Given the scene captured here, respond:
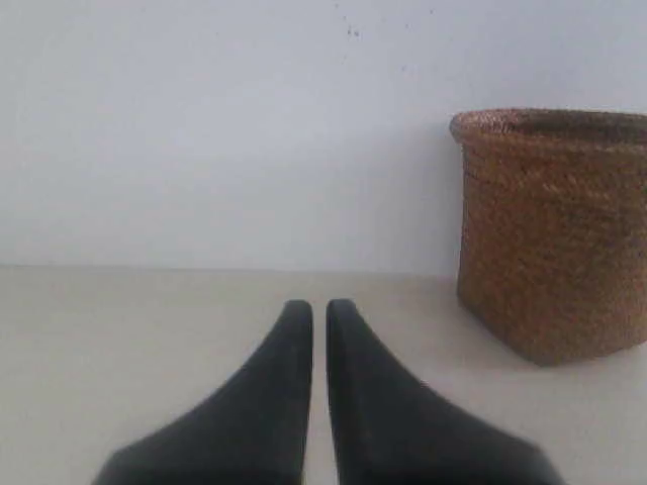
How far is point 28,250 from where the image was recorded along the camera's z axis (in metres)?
0.709

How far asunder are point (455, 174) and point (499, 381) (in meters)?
0.267

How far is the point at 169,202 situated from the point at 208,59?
0.197 meters

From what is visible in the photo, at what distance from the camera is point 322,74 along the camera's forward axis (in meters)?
0.602

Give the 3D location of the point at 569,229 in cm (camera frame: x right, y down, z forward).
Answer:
(22.2, 0.9, 45.0)

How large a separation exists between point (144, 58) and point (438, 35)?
0.349 metres

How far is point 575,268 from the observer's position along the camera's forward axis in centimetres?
46.2

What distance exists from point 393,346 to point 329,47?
1.150 feet

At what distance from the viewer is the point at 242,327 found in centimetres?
56.9

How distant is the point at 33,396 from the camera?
1.473 ft

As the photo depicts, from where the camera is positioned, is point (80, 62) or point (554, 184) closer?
point (554, 184)

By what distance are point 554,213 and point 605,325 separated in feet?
0.433

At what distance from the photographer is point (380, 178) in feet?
2.134

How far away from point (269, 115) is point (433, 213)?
0.252 m

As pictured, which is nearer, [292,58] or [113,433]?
[113,433]

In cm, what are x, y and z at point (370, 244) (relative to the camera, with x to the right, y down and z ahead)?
(6.8, 3.3, 68.8)

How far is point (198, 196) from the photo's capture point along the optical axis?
2.188ft

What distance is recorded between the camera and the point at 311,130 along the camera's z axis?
0.628 meters

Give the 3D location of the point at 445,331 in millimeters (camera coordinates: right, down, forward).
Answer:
(142, 128, 573)

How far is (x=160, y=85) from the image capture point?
61.2 cm
